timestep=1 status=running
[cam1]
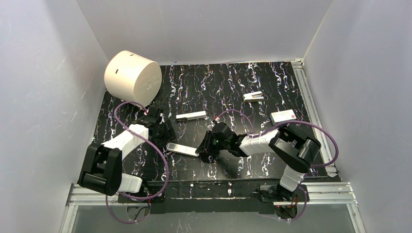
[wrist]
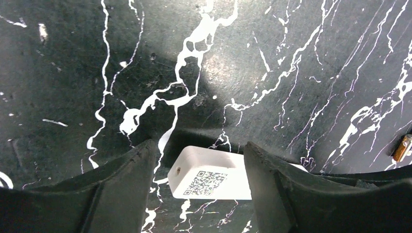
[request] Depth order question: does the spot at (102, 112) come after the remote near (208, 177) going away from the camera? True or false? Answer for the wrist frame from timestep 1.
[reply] false
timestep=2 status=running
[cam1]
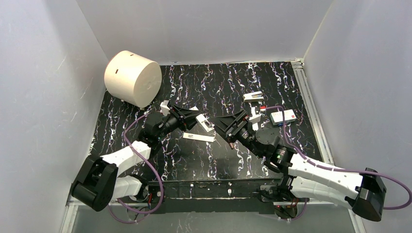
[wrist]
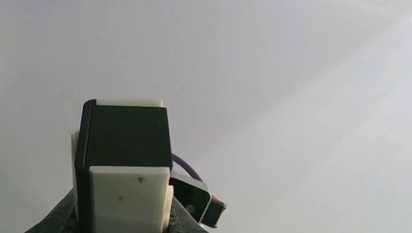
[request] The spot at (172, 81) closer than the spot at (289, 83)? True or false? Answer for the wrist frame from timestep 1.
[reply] true
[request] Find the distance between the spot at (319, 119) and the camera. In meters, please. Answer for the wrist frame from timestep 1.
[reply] roughly 0.19 metres
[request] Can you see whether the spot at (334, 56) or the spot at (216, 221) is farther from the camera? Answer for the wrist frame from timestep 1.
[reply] the spot at (216, 221)
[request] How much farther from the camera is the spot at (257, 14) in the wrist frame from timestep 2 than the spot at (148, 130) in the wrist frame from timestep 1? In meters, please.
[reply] 0.63 metres
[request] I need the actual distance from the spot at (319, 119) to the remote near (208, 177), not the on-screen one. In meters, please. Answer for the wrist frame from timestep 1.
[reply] roughly 0.12 metres
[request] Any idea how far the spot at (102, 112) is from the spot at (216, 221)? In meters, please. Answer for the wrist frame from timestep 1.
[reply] roughly 0.18 metres
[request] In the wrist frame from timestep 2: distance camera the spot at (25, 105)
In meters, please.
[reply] roughly 0.70 metres
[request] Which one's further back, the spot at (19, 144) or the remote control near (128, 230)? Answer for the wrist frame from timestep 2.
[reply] the spot at (19, 144)
